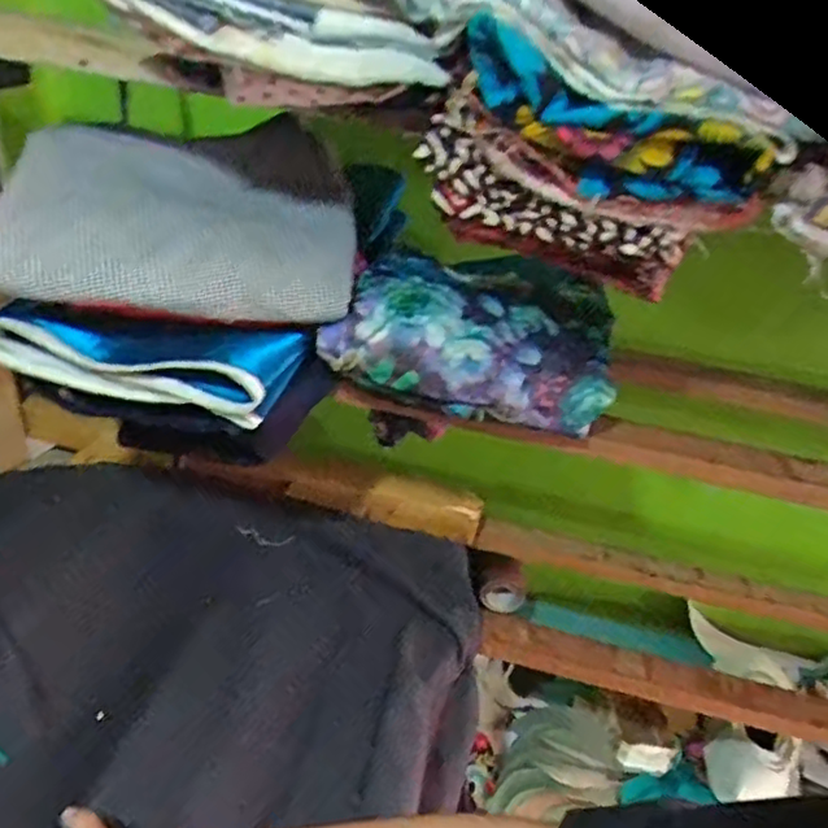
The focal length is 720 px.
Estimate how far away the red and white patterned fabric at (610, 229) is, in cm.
43.3
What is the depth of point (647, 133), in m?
0.361
